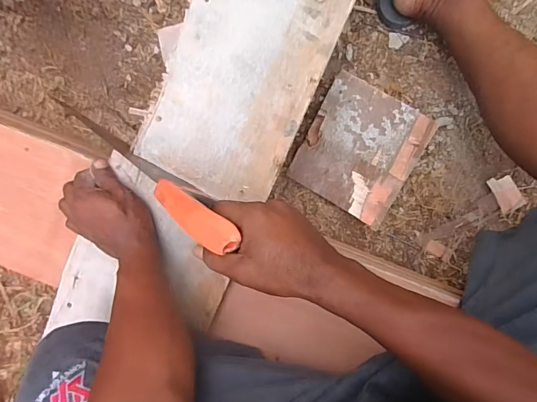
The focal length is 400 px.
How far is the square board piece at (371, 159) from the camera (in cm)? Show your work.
Opposite edges: (390, 95), (331, 203)
Real size: about 19.9 cm
Size in pixels = sqrt((390 - 331)^2 + (203 - 95)^2) = 123 px
Distance from the camera = focal length * real size / size in pixels = 400 * 19.9 / 123 = 64.7 cm
